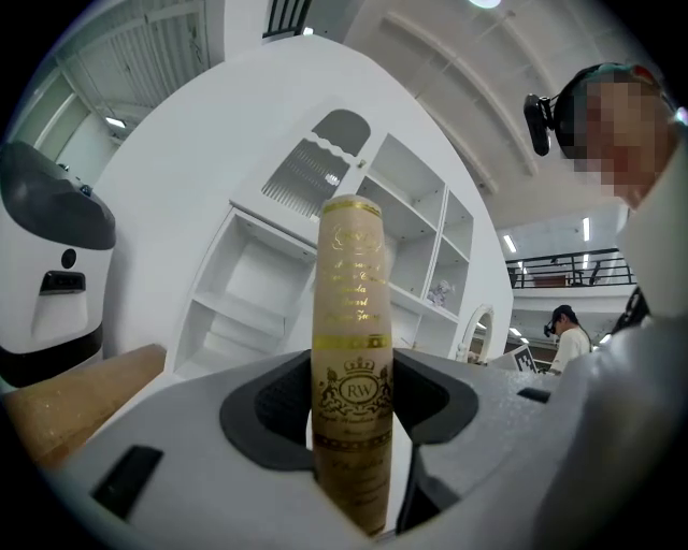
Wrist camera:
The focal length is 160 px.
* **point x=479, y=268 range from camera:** 1222 millimetres.
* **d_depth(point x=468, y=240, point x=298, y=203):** 351 millimetres.
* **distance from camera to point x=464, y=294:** 695 millimetres.
